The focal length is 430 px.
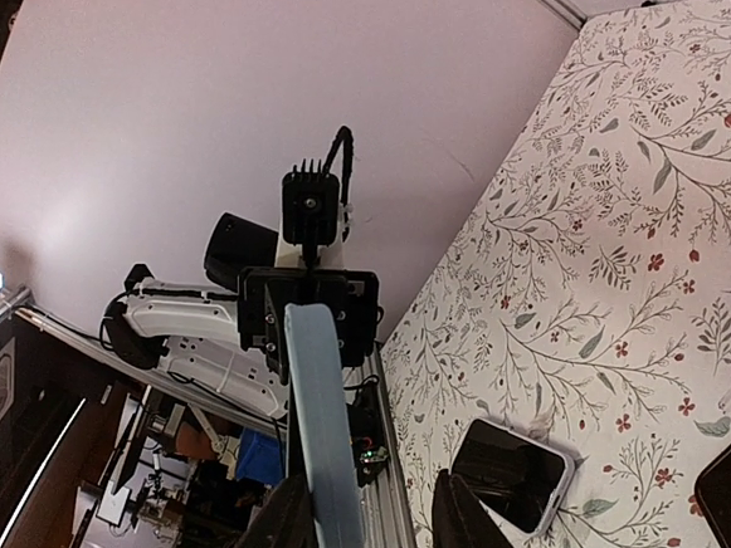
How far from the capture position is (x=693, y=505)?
0.184m

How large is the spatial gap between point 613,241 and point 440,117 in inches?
16.35

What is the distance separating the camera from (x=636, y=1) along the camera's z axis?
0.456m

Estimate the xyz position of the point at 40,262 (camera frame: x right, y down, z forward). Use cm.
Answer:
(-67.4, -2.6, 71.7)

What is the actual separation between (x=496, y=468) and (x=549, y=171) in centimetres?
37.4

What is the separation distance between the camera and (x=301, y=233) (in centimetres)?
27.5

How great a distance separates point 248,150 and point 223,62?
15.7 cm

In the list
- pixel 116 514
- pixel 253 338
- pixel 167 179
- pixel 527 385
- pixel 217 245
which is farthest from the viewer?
pixel 116 514

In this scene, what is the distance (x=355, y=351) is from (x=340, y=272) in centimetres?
5.9

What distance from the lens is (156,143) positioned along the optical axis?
2.158 ft

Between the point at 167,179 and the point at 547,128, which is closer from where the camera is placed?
the point at 547,128

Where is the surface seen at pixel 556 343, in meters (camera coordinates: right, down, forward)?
(0.183, 0.067, 0.380)

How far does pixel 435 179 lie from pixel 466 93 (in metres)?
0.160

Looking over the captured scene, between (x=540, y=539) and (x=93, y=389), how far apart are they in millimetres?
1005

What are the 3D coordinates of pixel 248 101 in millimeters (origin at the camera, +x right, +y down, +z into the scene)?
(-191, -283, 648)

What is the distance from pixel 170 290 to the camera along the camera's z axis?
0.463 meters

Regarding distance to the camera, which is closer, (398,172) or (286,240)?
(286,240)

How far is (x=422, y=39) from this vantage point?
63.1 centimetres

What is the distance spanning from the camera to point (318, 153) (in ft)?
2.289

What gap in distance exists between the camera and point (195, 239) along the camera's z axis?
0.734 meters

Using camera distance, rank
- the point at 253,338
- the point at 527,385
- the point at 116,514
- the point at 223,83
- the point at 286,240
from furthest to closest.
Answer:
the point at 116,514, the point at 223,83, the point at 527,385, the point at 253,338, the point at 286,240

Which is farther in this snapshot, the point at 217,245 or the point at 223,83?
the point at 223,83

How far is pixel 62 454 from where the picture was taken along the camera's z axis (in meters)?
4.009
